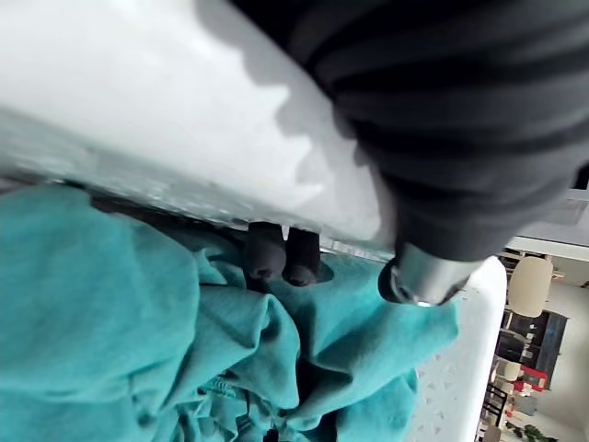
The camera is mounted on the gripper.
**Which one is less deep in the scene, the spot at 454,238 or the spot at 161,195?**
The spot at 454,238.

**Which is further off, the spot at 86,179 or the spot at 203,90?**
The spot at 86,179.

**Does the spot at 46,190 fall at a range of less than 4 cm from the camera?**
No.

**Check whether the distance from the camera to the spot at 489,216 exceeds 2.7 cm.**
Yes.

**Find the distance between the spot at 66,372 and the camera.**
About 8.3 cm.

